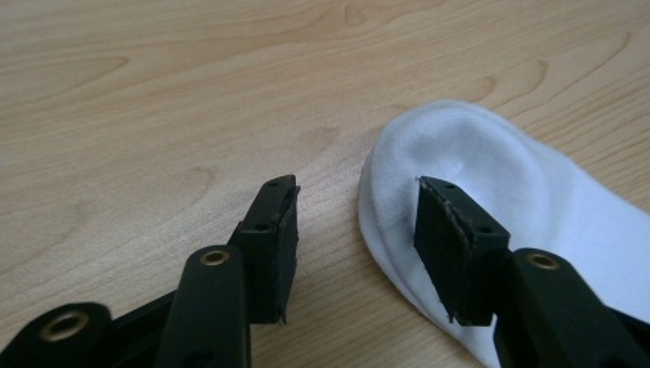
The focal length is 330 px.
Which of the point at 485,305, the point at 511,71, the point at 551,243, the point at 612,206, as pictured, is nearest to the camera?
the point at 485,305

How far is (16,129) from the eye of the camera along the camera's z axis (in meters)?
0.120

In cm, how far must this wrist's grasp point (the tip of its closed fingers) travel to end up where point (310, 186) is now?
2.0

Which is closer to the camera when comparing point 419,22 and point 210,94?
point 210,94

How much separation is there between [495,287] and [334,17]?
14.3 cm

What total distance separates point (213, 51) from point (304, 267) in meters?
0.102

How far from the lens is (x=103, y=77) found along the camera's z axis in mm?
133

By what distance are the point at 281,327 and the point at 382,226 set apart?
0.045m

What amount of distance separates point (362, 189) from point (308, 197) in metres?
0.020

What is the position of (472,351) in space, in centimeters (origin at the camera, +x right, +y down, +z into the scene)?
(4.2, 4.8, 9.4)

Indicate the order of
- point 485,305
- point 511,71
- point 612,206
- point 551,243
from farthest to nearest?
point 511,71, point 612,206, point 551,243, point 485,305

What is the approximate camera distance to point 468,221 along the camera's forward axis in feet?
0.239

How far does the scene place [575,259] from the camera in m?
0.104

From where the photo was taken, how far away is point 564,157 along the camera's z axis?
14.0 centimetres

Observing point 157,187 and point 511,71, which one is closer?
point 157,187

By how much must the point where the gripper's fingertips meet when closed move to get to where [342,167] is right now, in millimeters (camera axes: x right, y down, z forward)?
(-3, -14, 15)

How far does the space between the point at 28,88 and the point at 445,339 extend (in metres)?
0.178

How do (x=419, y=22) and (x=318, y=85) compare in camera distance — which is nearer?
(x=318, y=85)

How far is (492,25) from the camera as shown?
0.174m

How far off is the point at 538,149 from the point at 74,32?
0.666ft

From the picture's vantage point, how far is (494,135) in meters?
0.106

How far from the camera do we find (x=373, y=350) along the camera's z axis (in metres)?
0.103

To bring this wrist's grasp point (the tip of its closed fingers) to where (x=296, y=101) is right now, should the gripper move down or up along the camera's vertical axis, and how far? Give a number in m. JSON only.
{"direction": "up", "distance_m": 0.042}

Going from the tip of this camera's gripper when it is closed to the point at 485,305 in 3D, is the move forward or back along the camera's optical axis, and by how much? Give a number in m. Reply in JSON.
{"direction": "back", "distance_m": 0.042}

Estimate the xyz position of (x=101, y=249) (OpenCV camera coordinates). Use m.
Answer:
(-0.072, 0.021, 0.107)

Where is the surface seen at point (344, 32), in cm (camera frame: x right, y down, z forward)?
(0.9, -7.3, 15.9)

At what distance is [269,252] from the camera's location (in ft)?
0.230
